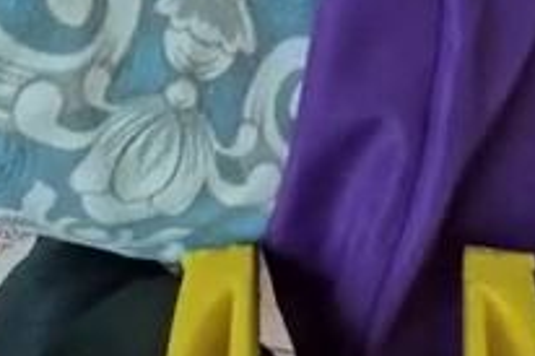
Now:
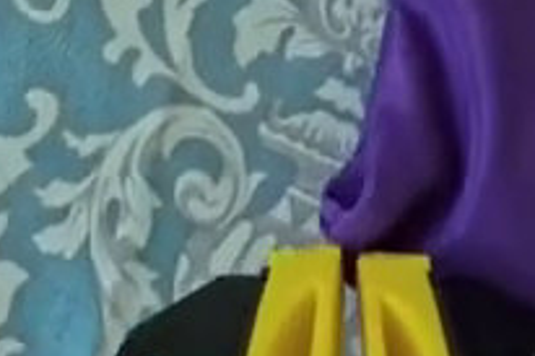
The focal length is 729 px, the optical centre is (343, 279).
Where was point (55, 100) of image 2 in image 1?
out of view
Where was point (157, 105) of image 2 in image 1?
out of view
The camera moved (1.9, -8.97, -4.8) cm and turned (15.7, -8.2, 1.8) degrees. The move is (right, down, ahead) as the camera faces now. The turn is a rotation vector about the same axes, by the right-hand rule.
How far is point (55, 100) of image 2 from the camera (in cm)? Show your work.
Match in image 1: out of view, so can't triangulate
Depth by eye ~ 19.5 cm
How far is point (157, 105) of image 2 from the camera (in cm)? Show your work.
Match in image 1: out of view, so can't triangulate
Depth by eye ~ 20.9 cm
